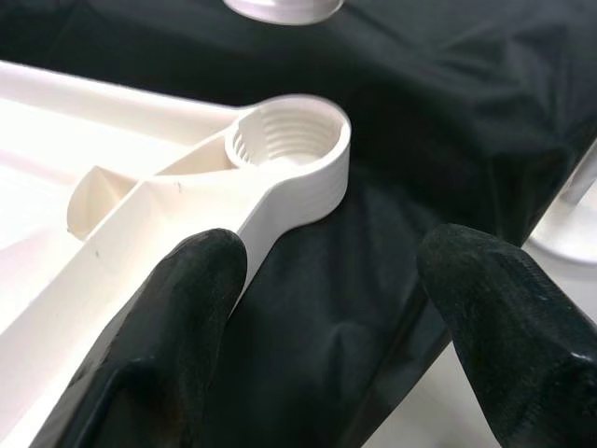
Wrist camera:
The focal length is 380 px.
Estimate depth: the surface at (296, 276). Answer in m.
About 0.154 metres
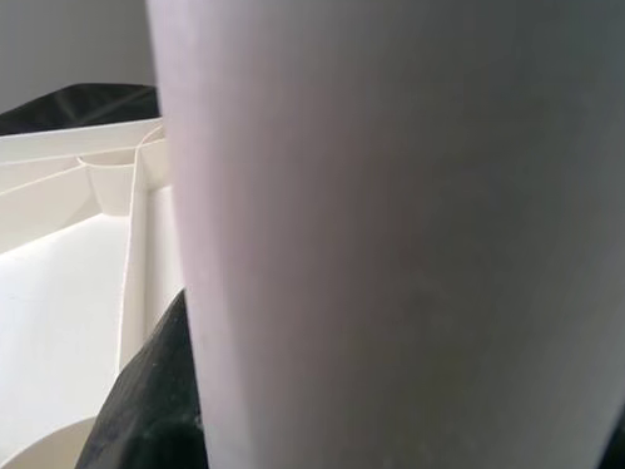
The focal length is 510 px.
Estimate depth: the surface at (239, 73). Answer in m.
About 0.045 metres
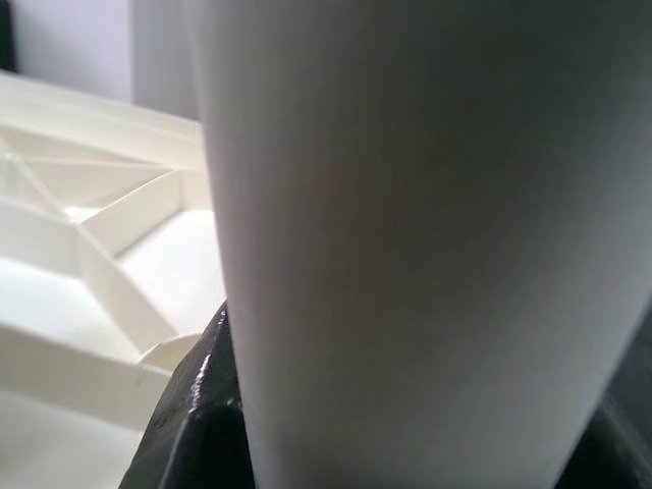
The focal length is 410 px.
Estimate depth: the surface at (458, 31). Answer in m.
About 0.039 metres
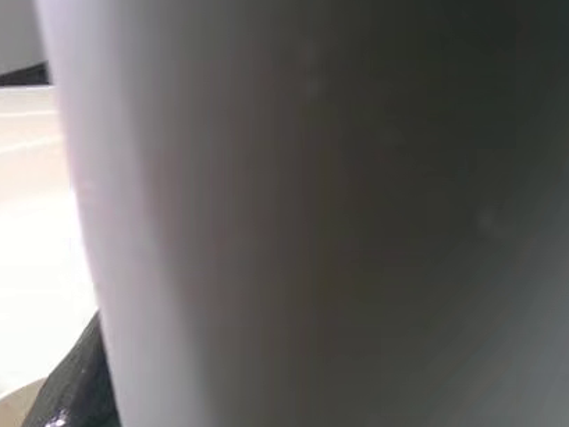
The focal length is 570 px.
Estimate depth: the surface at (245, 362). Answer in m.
About 0.055 metres
